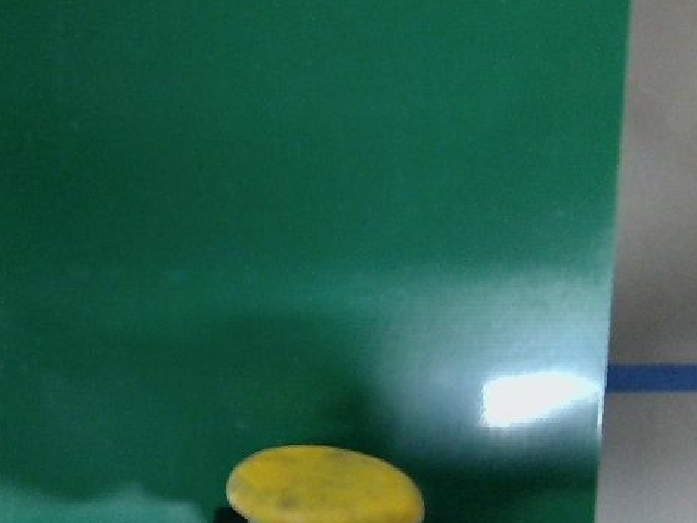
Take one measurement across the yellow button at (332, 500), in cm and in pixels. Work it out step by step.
Real size ~ 4.1 cm
Edge pixels: (229, 480), (420, 518)
Apparent size = sqrt((420 - 229)**2 + (518 - 480)**2) = 195 px
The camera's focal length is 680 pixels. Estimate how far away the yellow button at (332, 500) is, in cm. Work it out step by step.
Depth = focal length * real size / apparent size = 680 * 4.1 / 195 = 14.3 cm
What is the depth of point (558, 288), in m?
0.162
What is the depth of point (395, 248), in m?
0.159
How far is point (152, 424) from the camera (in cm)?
16.3
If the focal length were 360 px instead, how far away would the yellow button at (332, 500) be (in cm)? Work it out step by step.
Depth = focal length * real size / apparent size = 360 * 4.1 / 195 = 7.6 cm
